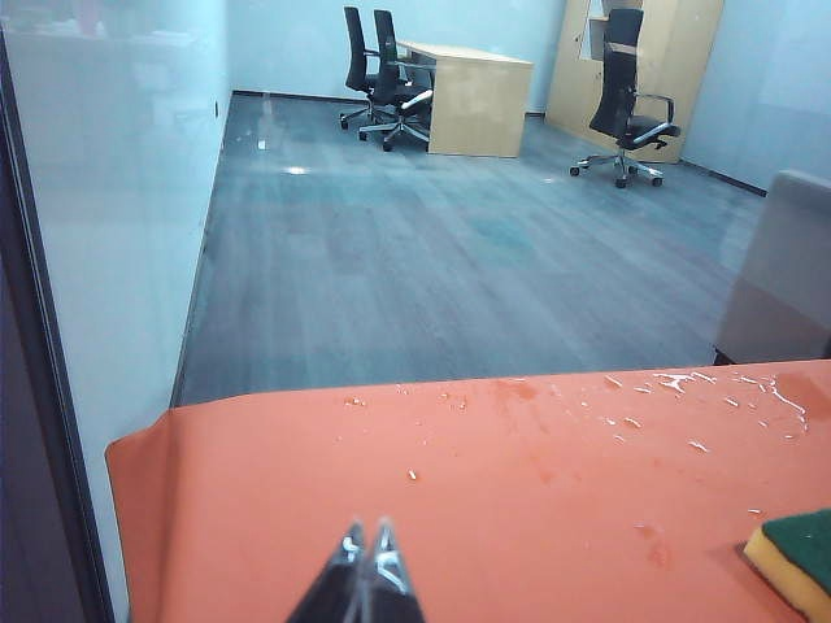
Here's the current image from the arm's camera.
Do we move right or left to line up with the sponge?
a) left b) right

b

What forward advance puts the fingertips level with the sponge?
a) 4.3 cm b) 6.8 cm c) 10.9 cm d) 17.3 cm

d

Using the camera on my hand, how far up or down is the sponge from where I point?
a) up 21.0 cm b) down 21.0 cm

b

